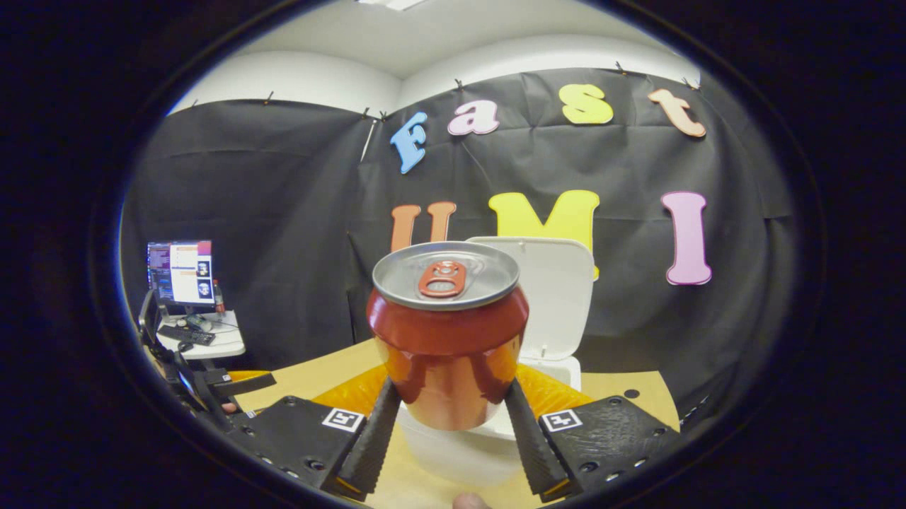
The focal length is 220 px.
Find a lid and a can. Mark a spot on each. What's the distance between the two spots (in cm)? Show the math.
Lid: pixel (435, 276), depth ≈ 8.2 cm
Can: pixel (448, 306), depth ≈ 6.8 cm
Offset in the image plane ≈ 1.1 cm
Depth offset = 8.2 - 6.8 = 1.4 cm
Distance = √(offset in the image plane² + depth offset²) = √(1.1² + 1.4²) = 1.8 cm
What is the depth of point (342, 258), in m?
1.078
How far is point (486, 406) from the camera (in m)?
0.097
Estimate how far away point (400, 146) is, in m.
0.983
